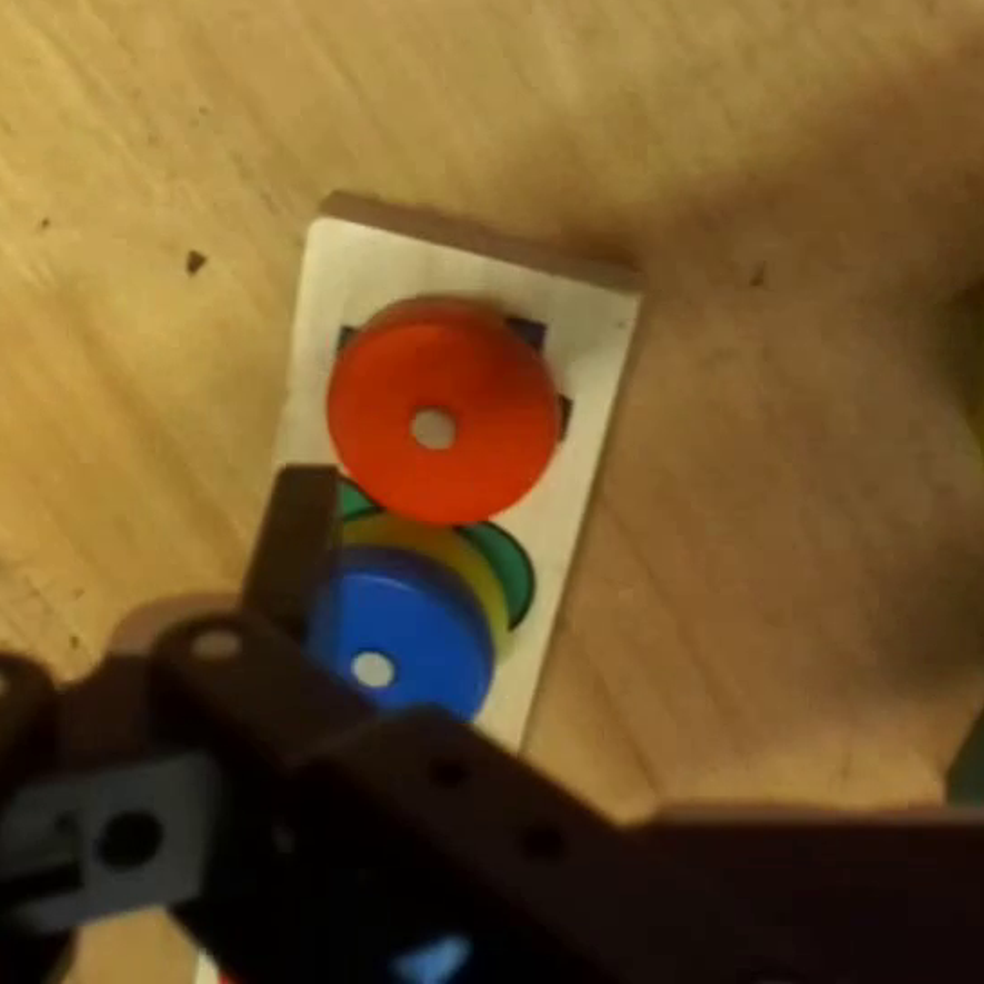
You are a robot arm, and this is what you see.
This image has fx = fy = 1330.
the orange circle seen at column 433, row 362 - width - 3.7 centimetres.
